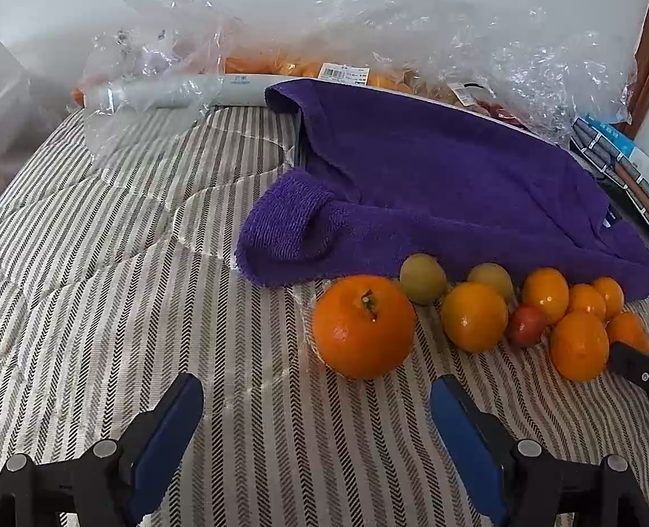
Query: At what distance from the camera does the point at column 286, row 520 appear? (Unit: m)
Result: 0.095
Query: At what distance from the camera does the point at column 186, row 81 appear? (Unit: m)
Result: 0.243
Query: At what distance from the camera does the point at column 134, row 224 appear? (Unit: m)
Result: 0.184
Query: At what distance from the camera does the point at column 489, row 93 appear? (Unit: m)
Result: 0.363
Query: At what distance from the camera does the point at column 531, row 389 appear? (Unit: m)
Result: 0.147
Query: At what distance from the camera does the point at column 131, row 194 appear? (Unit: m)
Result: 0.205
